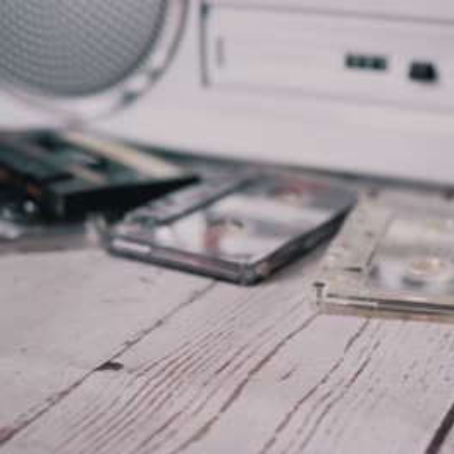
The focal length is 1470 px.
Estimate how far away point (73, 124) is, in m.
0.636
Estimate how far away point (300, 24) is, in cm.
58.8
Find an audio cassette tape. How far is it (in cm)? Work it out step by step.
Position in the image: (233, 226)
Edges: (105, 243), (351, 205)
Size in pixels = √((351 − 105)² + (243 − 205)²) = 249 px
Physical size ≈ 9.2 cm
Distance from the camera = focal length × physical size ÷ size in pixels = 1470 × 9.2 ÷ 249 = 54.3 cm
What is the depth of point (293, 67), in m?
0.596
